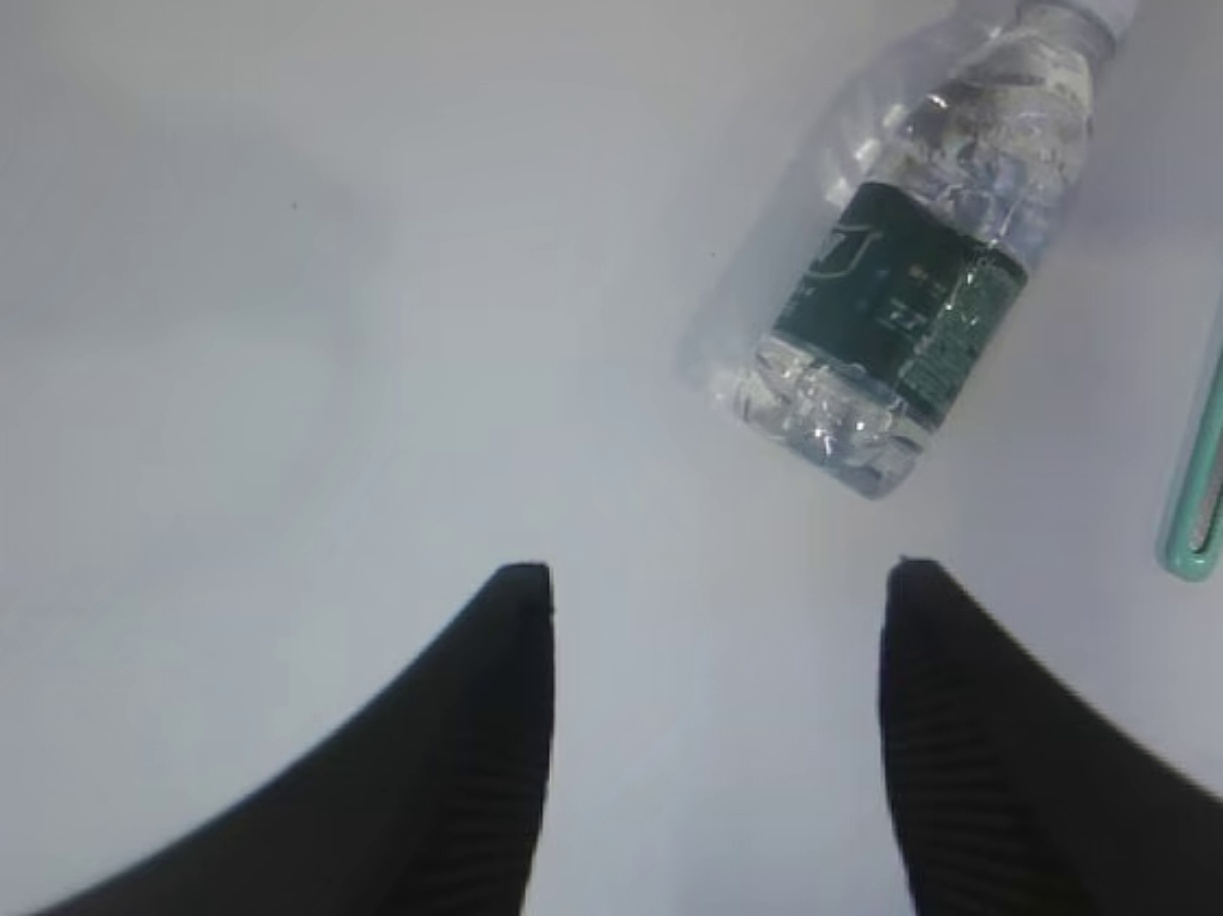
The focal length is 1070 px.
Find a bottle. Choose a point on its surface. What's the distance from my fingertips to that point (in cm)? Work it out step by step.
Where the fingertips would meet: pixel (718, 639), depth ≈ 12.0 cm
Bottle: pixel (864, 360), depth ≈ 30.9 cm
Forward = object depth − fingertip depth = 30.9 − 12.0 = 18.9 cm
Right of the fingertips ≈ 4.6 cm
Down from the fingertips ≈ -3.1 cm
Distance = √(forward² + right² + down²) = √(18.9² + 4.6² + (-3.1)²) = 19.7 cm
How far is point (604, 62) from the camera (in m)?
0.373
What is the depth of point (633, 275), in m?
0.369
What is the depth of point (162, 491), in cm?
36.8
